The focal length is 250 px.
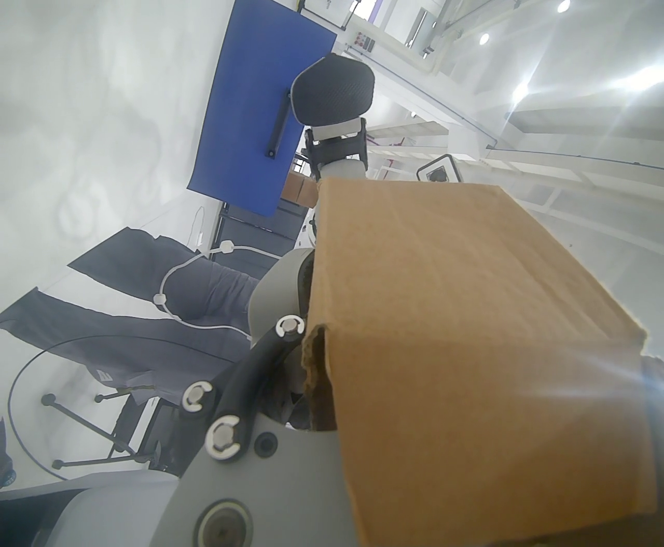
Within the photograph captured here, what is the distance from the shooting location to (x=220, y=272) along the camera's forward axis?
2.706 ft

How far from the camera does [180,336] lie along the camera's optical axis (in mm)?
672

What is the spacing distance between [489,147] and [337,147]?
6.77 metres

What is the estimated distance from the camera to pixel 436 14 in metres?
4.62

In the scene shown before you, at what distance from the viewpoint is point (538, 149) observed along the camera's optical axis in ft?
14.54

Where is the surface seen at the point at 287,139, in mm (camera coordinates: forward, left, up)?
(535, 77, 292)

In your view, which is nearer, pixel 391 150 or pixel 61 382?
pixel 61 382

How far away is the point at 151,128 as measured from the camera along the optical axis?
273mm

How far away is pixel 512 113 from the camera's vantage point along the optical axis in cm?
453.8

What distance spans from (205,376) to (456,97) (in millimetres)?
6595

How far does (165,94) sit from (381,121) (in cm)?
782.2

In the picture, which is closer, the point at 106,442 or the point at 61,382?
the point at 61,382

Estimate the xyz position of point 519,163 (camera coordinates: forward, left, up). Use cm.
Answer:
(452.2, -375.9, 209.8)

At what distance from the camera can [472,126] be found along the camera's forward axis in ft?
16.92

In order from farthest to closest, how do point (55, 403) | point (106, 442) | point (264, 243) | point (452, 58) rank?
point (452, 58)
point (264, 243)
point (106, 442)
point (55, 403)

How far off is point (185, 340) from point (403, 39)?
6.90 metres

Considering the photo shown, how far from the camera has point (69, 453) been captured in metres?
1.41

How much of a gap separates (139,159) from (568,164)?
581.2 cm

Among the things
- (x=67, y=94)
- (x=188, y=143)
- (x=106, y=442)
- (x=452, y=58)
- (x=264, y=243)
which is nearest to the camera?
(x=67, y=94)

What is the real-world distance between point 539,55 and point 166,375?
6.36m

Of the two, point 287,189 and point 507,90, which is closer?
point 287,189

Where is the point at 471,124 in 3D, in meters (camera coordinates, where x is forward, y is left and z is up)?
(5.125, -3.203, 3.192)

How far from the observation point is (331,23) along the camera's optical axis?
4411mm
